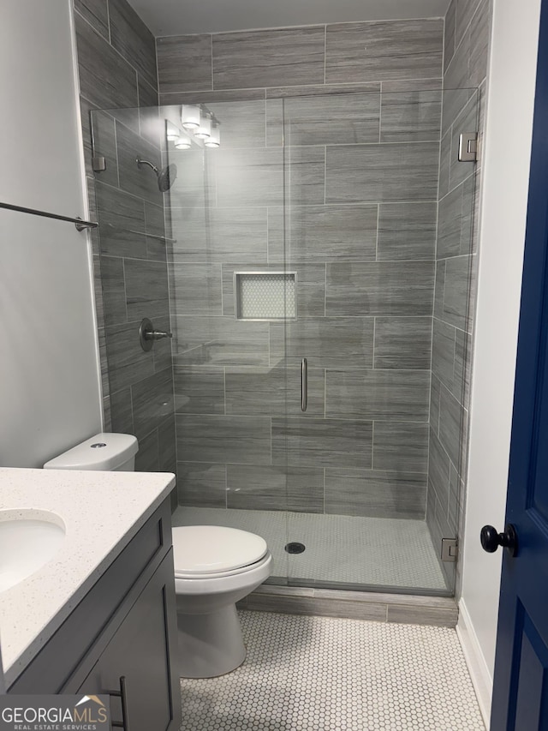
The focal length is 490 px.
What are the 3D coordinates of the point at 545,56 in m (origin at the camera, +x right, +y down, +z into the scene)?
(0.48, -0.54, 0.86)

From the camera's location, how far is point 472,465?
193 cm

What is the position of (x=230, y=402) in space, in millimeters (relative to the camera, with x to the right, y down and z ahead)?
(-215, 183, 2453)

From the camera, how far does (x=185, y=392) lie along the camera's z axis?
2.48 m

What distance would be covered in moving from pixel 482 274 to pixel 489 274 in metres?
0.09

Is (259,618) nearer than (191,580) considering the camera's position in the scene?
No

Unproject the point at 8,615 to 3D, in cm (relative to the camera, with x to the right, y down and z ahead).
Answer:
(-43, 41, 80)

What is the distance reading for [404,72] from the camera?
100 inches

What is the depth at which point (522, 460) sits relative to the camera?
96 centimetres

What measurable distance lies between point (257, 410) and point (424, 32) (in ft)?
6.81

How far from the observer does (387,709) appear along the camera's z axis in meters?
1.68

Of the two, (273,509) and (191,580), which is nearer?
(191,580)

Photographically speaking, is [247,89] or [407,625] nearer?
[407,625]

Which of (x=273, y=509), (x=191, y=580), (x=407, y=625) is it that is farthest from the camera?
(x=273, y=509)

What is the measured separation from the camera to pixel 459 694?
174 cm

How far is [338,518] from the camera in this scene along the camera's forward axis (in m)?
2.56

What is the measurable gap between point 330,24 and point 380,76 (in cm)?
36

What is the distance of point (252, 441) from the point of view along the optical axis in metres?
2.47

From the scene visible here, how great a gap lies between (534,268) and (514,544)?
1.77ft

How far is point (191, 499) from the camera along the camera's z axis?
2.51m

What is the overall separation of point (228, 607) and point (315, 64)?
2610 mm

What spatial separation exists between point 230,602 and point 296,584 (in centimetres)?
54

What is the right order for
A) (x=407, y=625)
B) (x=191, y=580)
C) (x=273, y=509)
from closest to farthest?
(x=191, y=580) → (x=407, y=625) → (x=273, y=509)
